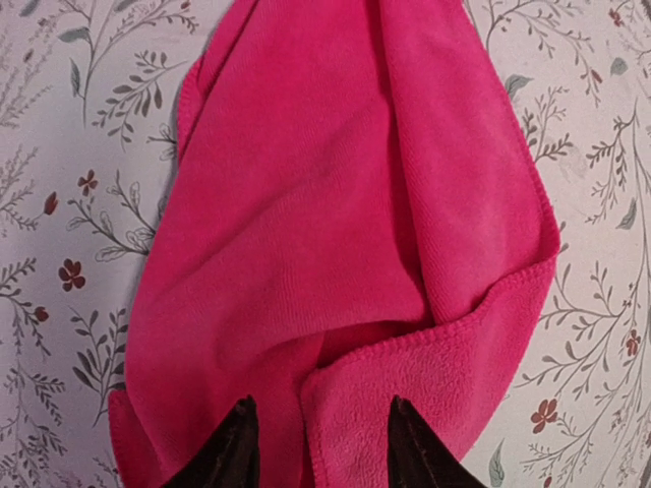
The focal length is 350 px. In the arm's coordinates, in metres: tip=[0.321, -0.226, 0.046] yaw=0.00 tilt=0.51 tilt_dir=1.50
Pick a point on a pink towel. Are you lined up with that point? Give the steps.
Pink towel: pixel (353, 254)
Where the gripper would land: (321, 383)
Error right in the picture ~ 0.013 m
Error up in the picture ~ 0.048 m
Picture right, in the arm's axes = (cos(yaw), sin(yaw)) = (cos(0.00), sin(0.00)) = (1.000, 0.000)
Picture up, in the arm's axes = (-sin(yaw), cos(yaw)) = (0.000, 1.000)
Move = error right * picture right + error up * picture up = 0.013 * (1.000, 0.000) + 0.048 * (0.000, 1.000) = (0.013, 0.048) m
Target = tip + move = (0.321, -0.226) + (0.013, 0.048) = (0.334, -0.178) m
Length of the move = sqrt(0.013**2 + 0.048**2) = 0.050 m
Lined up (within 0.02 m)? 0.050 >= 0.02, so no
